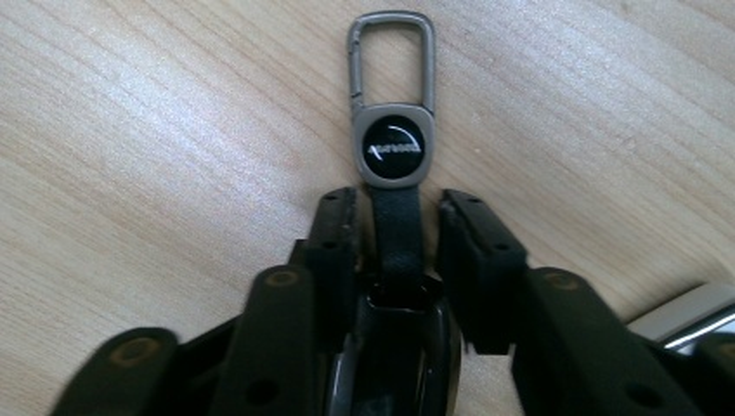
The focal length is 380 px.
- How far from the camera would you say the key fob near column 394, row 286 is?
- 3.5 in
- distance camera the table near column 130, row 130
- 4.1 in
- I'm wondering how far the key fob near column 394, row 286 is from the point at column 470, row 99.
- 2.1 in
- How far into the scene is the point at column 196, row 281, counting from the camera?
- 4.6 in
